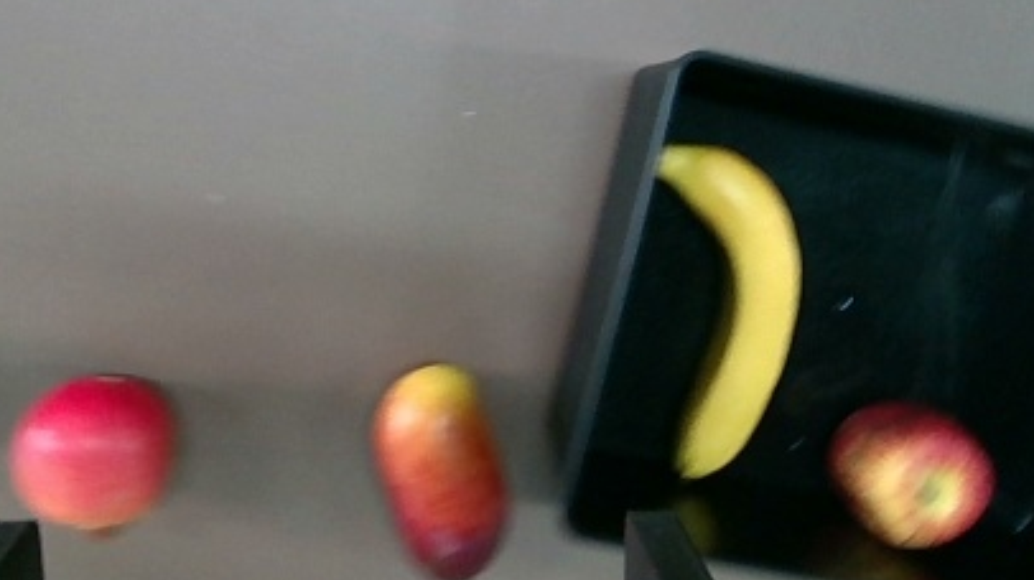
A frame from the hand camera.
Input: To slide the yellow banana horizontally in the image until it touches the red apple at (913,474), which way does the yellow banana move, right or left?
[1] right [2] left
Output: 1
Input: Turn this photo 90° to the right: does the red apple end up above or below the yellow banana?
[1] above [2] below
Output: 2
